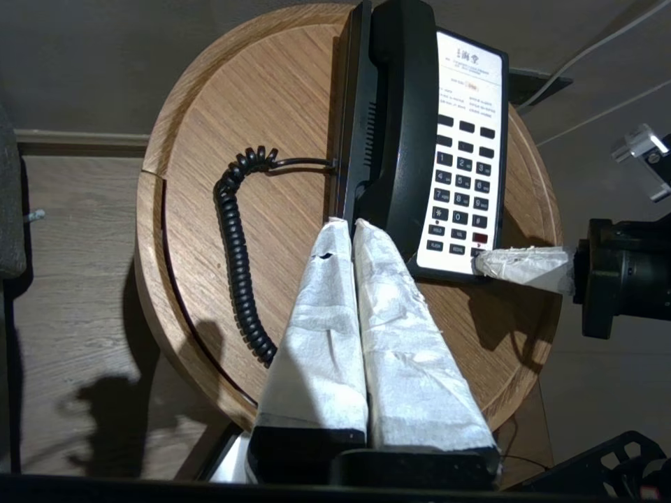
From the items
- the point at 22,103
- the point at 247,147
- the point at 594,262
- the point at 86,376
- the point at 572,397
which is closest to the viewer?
the point at 594,262

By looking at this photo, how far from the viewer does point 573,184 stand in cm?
109.1

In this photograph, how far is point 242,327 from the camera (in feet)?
1.071

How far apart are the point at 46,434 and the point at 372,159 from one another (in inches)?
31.30

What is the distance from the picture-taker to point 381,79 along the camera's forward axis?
0.353 meters

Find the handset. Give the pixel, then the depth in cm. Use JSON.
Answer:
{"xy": [401, 119], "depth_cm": 32.3}

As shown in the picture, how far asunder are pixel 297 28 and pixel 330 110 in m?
0.080

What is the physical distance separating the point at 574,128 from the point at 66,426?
122.7 centimetres

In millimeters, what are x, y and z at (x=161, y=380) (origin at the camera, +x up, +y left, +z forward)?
(-253, 343, 876)

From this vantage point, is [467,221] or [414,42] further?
[467,221]

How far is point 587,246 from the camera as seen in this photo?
1.090 ft

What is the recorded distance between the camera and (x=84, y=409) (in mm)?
809

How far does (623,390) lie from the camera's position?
101.6cm

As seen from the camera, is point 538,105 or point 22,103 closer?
point 22,103

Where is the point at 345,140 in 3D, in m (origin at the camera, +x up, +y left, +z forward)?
(0.086, -0.008, 0.356)

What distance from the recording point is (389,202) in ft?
1.067

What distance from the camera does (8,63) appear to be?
0.547m

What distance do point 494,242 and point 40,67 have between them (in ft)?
1.930
